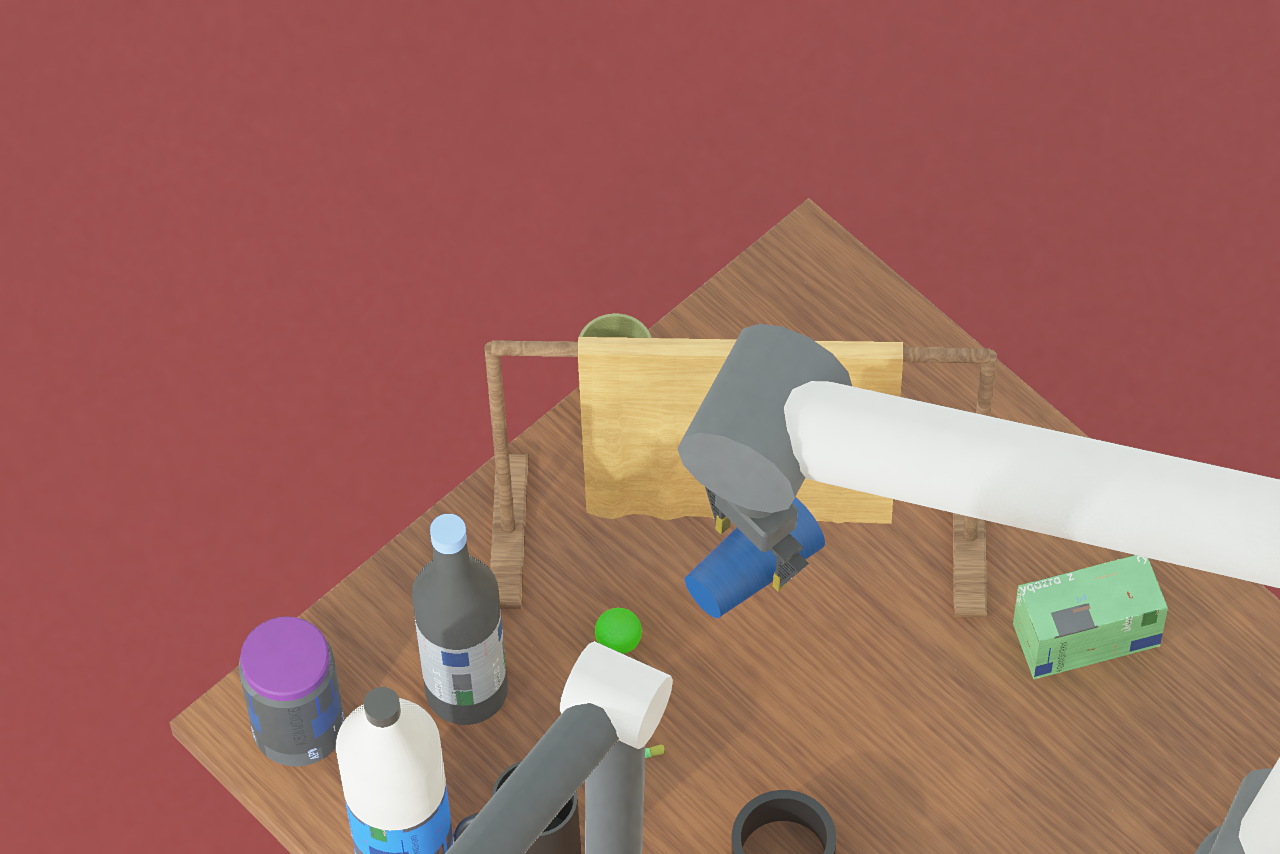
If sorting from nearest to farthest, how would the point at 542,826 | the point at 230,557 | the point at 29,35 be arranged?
the point at 542,826
the point at 230,557
the point at 29,35

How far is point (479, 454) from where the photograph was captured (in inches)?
191.65

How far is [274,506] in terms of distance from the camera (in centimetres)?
483.7

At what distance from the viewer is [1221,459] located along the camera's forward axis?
15.906 ft

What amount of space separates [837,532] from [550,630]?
0.934 ft

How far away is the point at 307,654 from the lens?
11.881ft

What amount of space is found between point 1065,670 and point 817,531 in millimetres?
342

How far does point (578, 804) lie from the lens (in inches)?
145.81

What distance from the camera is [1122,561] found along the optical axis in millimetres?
3732

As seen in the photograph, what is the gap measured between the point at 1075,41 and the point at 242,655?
6.231 feet

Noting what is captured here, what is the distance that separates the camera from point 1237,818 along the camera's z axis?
3.552 m

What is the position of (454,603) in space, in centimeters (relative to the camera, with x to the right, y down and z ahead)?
(-16.0, 15.3, 356.6)

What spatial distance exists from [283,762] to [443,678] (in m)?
0.173

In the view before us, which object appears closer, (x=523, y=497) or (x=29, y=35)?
(x=523, y=497)

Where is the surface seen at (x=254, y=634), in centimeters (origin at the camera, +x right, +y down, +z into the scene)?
(-34.0, 18.3, 363.2)

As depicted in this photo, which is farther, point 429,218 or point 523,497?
point 429,218

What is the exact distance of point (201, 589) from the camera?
4.783m
